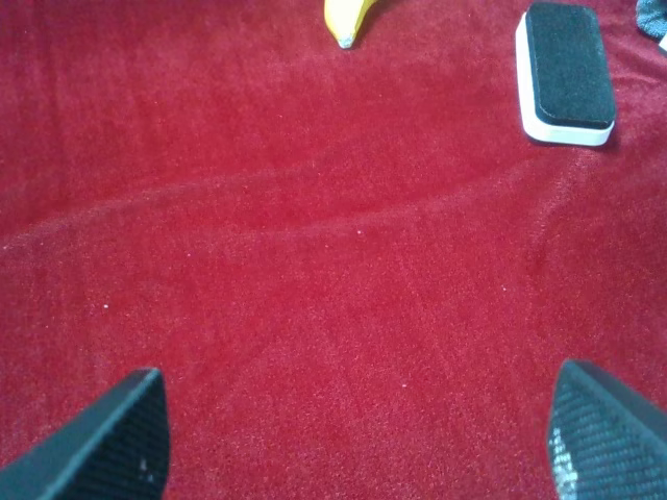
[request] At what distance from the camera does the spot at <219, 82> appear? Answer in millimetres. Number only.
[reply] 490
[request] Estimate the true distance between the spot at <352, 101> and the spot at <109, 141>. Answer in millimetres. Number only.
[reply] 180
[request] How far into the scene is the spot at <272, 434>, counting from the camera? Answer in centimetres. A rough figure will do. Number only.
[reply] 36
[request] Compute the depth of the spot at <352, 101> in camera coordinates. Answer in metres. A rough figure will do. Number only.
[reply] 0.48
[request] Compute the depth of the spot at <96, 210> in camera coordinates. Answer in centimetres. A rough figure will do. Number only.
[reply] 43
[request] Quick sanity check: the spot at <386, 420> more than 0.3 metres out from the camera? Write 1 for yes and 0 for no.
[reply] 1
